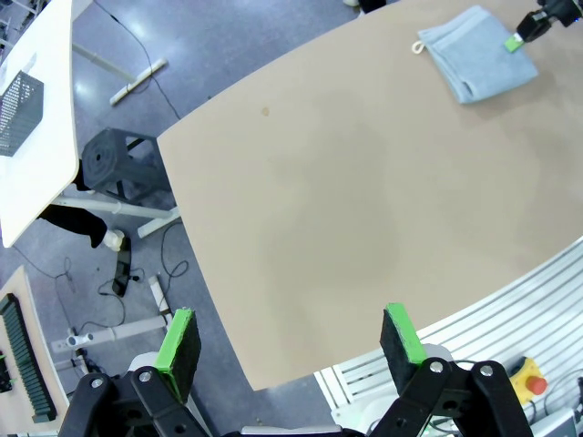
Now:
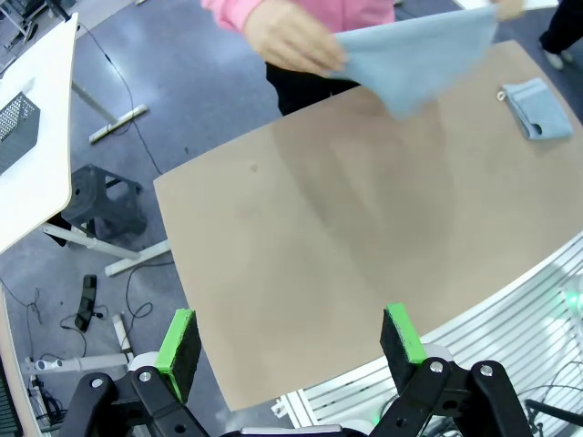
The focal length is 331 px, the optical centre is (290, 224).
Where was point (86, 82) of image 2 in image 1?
[100, 46]
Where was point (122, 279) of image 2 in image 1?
[156, 238]
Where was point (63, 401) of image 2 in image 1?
[106, 368]
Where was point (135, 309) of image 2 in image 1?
[171, 268]
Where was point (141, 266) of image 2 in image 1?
[174, 224]
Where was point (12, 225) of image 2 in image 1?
[27, 204]
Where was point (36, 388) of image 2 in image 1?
[80, 357]
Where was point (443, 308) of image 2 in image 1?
[495, 272]
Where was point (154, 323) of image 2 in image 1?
[190, 282]
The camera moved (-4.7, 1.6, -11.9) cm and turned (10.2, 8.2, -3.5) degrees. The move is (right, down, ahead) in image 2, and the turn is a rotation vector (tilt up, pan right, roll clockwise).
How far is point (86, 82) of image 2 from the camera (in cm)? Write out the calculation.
Same point in image 1: (100, 46)
Lens distortion: too large to triangulate
Estimated depth ≈ 225.9 cm
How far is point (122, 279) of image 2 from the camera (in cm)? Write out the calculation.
Same point in image 1: (156, 238)
Lens distortion: too large to triangulate
Estimated depth ≈ 172.4 cm
